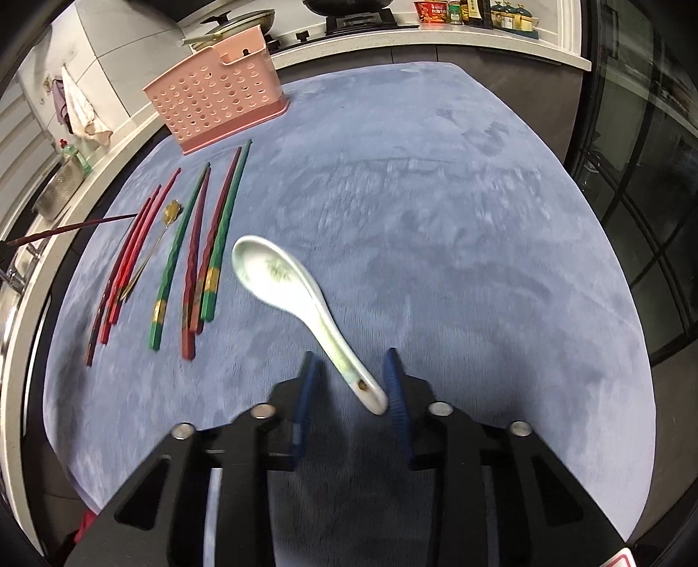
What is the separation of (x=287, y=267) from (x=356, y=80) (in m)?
0.380

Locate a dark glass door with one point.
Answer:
(646, 175)

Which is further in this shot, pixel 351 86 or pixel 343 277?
pixel 351 86

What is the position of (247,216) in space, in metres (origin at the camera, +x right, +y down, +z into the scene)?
(-0.085, -0.062, 0.203)

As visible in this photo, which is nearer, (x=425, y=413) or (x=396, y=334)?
(x=425, y=413)

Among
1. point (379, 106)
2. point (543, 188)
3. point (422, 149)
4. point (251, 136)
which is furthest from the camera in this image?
point (251, 136)

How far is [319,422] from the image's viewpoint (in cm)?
11.6

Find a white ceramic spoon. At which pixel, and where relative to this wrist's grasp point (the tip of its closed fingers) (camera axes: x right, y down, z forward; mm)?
(279, 271), offset (-41, -49, 18)

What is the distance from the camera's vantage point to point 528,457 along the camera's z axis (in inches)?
2.06

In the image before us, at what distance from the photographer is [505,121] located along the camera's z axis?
210 mm

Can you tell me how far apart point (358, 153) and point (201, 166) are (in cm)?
21.9

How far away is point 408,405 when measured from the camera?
8.3 cm

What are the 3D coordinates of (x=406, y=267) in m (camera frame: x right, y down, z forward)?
(0.031, -0.014, 0.147)

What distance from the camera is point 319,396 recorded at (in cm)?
12.3

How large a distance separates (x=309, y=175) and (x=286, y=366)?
0.159m

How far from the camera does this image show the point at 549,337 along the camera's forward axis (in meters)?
0.109

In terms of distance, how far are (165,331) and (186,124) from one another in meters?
0.331

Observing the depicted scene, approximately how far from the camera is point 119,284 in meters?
0.210

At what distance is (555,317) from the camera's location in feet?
0.371
